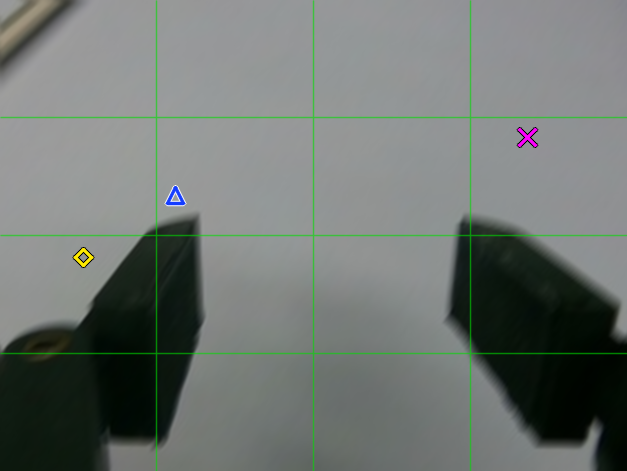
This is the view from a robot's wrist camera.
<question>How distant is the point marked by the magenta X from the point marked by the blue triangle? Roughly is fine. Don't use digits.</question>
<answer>Six inches.</answer>
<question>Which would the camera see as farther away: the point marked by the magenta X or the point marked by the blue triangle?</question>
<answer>The point marked by the magenta X.</answer>
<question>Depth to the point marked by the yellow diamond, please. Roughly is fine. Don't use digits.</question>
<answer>Seven inches.</answer>
